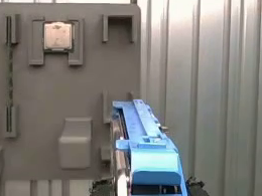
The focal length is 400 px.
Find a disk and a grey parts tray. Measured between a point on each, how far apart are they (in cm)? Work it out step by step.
Disk: pixel (150, 176), depth ≈ 13.5 cm
Grey parts tray: pixel (51, 92), depth ≈ 49.0 cm
Offset in the image plane ≈ 9.2 cm
Depth offset = 49.0 - 13.5 = 35.5 cm
Straight-line distance = √(offset in the image plane² + depth offset²) = √(9.2² + 35.5²) = 36.7 cm
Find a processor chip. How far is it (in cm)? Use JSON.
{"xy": [58, 36], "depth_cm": 47.6}
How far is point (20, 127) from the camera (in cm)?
48.9
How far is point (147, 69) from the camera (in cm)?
50.4
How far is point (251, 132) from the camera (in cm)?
51.2
